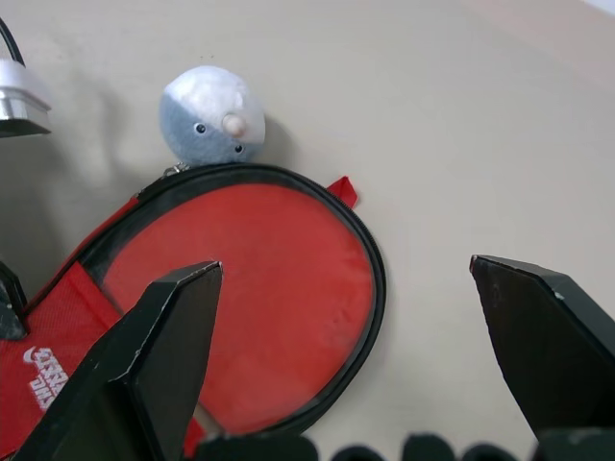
**Question:** Give the depth of point x=151, y=146 relative to the camera.
**Answer:** 288 mm

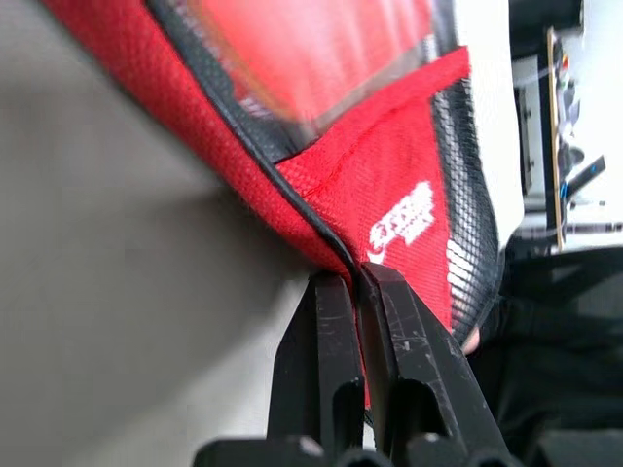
**Question:** Give the depth of point x=153, y=430 relative to the camera.
**Answer:** 79 mm

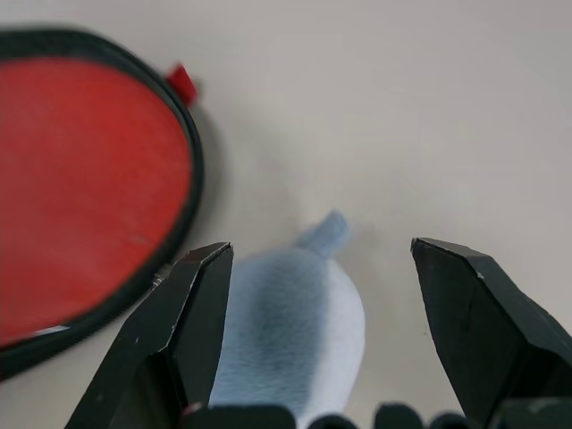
**Question:** Give the depth of point x=118, y=86 relative to the camera.
**Answer:** 200 mm

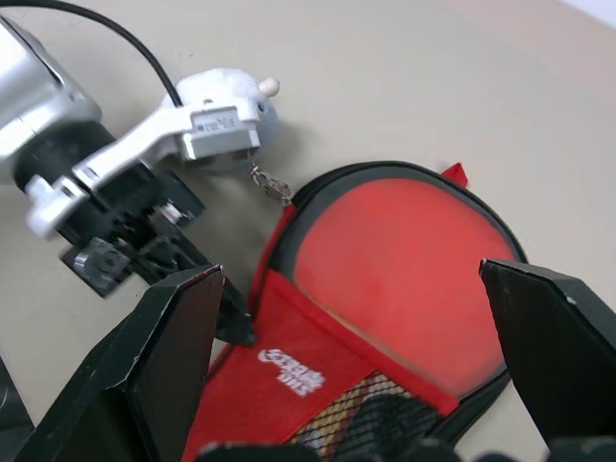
**Question:** Give the depth of point x=299, y=301 relative to the camera.
**Answer:** 236 mm

